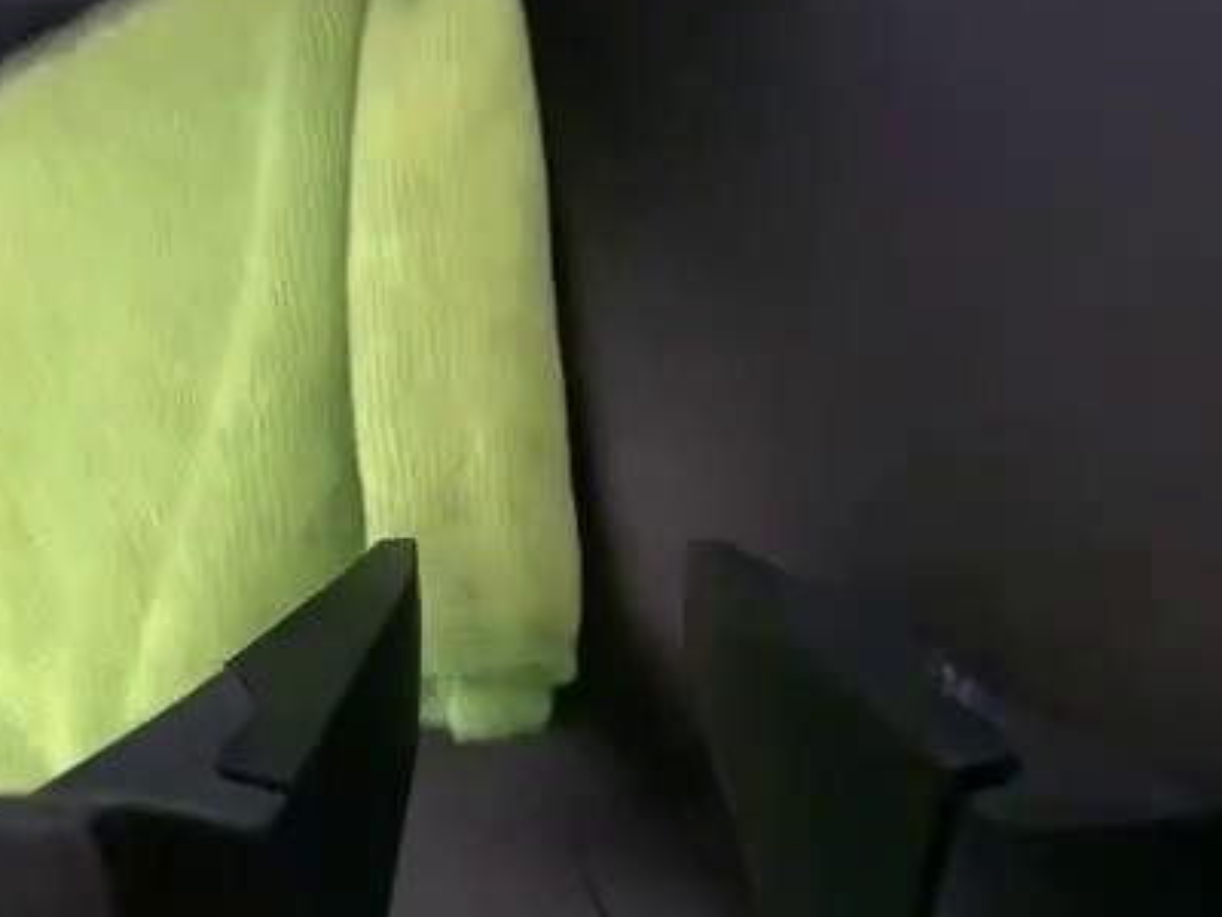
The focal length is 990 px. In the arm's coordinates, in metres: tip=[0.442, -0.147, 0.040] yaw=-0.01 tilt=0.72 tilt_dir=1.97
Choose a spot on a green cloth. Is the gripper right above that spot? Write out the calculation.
Green cloth: at (145, 466)
Spot straight below the gripper: (644, 634)
Error right in the picture: about -0.088 m
Error up in the picture: about 0.032 m
Picture right, in the arm's axes = (cos(yaw), sin(yaw)) = (cos(-0.01), sin(-0.01)) = (1.000, -0.010)
Picture up, in the arm's axes = (-sin(yaw), cos(yaw)) = (0.010, 1.000)
Move = error right * picture right + error up * picture up = -0.088 * (1.000, -0.010) + 0.032 * (0.010, 1.000) = (-0.088, 0.033) m
Target = tip + move = (0.442, -0.147) + (-0.088, 0.033) = (0.354, -0.114) m
Length of the move = sqrt((-0.088)^2 + 0.033^2) = 0.094 m
Lined up (within 0.02 m)? 0.094 >= 0.02, so no
